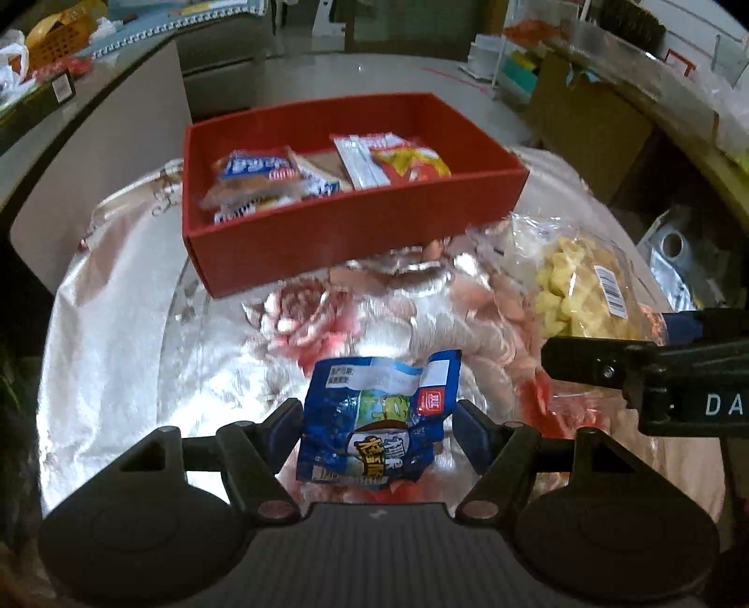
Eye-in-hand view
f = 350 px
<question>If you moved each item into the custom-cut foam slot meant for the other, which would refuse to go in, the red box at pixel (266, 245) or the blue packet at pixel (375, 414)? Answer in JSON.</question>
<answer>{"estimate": "the red box"}</answer>
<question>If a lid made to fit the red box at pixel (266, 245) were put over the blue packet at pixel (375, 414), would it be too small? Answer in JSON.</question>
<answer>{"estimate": "no"}</answer>
